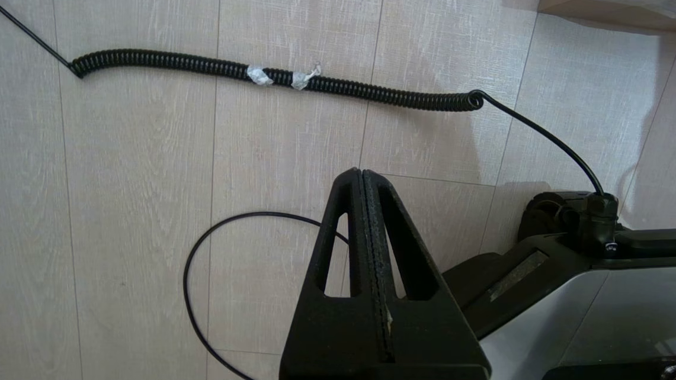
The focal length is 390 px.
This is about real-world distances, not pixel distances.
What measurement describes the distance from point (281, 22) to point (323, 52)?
0.067m

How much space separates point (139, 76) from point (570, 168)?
2.025 ft

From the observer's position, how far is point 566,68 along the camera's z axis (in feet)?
1.751

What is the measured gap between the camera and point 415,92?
499mm

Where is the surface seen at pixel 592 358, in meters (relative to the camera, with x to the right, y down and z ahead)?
(0.246, 0.164, 0.371)

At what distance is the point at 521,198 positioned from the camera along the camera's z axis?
575 mm

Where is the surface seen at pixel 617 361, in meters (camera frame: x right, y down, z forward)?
(0.273, 0.168, 0.375)

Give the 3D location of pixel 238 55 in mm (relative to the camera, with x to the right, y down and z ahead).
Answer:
(-132, -178, 508)

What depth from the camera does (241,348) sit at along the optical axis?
608 millimetres

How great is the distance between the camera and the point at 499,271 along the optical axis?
413 mm

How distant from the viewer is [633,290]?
0.353m

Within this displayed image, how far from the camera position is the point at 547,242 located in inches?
15.74

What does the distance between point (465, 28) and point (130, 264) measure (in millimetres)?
583

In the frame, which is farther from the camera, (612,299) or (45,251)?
(45,251)

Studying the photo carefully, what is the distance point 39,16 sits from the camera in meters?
0.480

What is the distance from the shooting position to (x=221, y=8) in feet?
1.617

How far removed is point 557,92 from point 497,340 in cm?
36.6

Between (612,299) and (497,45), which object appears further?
(497,45)

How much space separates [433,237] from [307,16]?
14.04 inches

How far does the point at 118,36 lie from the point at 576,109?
0.626 metres

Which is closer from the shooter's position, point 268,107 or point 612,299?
point 612,299
